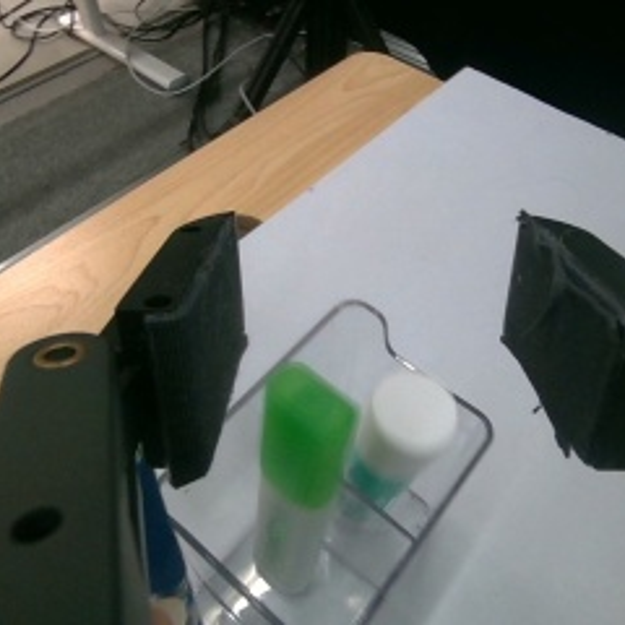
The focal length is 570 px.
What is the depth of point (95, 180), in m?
1.34
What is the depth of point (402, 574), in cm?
22.7
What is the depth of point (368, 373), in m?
0.20
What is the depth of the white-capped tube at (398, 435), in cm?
16.5
